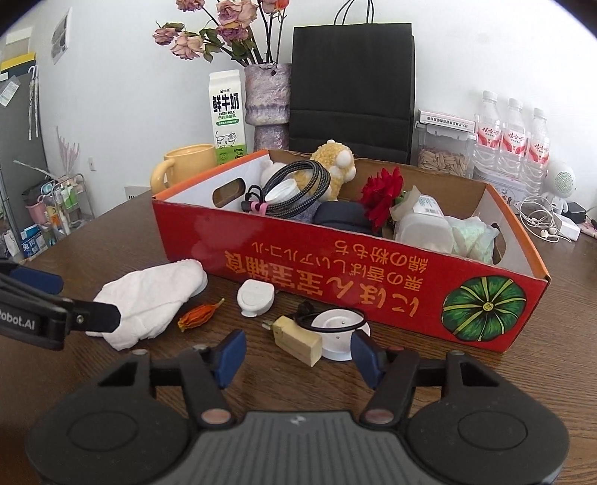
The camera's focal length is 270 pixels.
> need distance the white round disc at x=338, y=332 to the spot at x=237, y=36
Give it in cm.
58.4 centimeters
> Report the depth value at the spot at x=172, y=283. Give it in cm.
20.4 centimeters
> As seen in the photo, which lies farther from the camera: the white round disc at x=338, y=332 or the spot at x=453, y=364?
the white round disc at x=338, y=332
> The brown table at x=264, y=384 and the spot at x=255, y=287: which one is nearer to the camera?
the brown table at x=264, y=384
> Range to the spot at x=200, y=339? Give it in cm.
18.8 centimeters
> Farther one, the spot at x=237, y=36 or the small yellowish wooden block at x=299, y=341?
the spot at x=237, y=36
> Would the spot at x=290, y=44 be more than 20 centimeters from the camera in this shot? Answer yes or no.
yes
